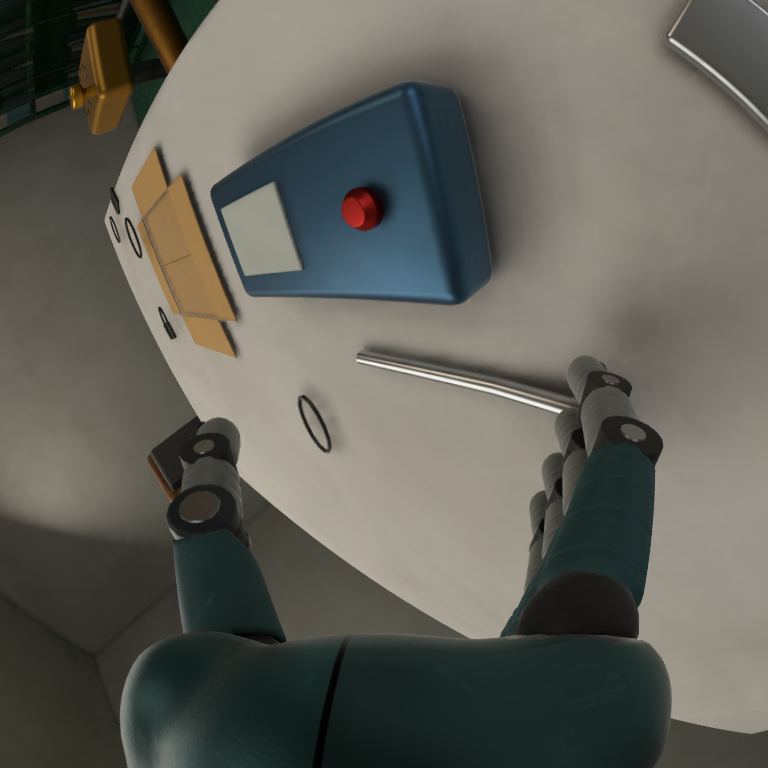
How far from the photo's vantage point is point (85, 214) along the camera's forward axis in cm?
167.8

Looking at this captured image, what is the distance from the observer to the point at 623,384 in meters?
0.096

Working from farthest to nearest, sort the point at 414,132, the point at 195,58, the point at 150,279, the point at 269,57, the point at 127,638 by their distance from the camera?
the point at 127,638 → the point at 150,279 → the point at 195,58 → the point at 269,57 → the point at 414,132

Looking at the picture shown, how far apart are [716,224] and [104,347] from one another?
292.5 centimetres

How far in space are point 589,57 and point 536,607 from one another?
0.151 metres

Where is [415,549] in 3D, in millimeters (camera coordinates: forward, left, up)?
(410, -39, -207)

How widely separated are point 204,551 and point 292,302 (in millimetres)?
225

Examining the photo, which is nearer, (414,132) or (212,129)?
(414,132)

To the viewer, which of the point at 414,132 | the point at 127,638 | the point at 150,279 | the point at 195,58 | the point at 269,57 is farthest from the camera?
the point at 127,638

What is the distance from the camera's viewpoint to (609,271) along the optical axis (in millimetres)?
113

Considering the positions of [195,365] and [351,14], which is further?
[195,365]

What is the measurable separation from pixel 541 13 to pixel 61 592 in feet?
12.710

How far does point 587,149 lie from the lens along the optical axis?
0.091 meters

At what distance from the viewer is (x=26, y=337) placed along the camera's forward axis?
1.543 m

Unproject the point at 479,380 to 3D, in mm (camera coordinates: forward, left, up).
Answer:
(180, -50, 2)

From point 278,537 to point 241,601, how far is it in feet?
11.307

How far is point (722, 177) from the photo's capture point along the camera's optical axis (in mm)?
63

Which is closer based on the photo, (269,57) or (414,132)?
(414,132)

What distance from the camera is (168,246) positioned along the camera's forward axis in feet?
1.282

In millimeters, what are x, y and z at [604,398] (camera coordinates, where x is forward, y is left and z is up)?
(88, -63, -4)

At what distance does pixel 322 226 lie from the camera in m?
0.151

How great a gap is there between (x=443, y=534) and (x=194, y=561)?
0.301 meters

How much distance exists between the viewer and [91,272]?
1.837 meters
